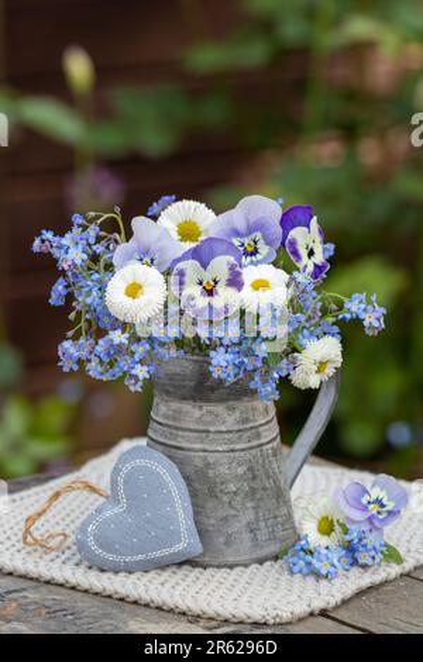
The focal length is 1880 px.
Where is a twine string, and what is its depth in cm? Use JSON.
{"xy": [55, 535], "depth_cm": 105.5}
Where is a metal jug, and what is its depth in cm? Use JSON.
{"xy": [231, 459], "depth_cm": 101.4}
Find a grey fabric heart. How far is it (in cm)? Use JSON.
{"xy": [141, 517], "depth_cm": 101.2}
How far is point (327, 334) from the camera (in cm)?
101.1
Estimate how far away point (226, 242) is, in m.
0.981
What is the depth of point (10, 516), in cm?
110.1
